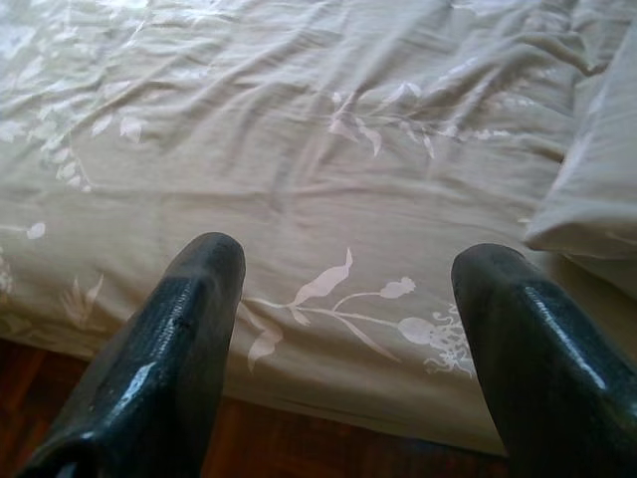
point x=406, y=181 camera depth - 0.40 metres
depth to point x=490, y=174 - 0.40 metres
Distance (point x=406, y=181, point x=100, y=148) - 0.35 metres
depth to point x=337, y=167 - 0.42 metres
point x=337, y=167–point x=490, y=174 distance - 0.15 metres
camera depth of point x=100, y=148 - 0.46 metres
depth at point x=379, y=191 - 0.40 metres
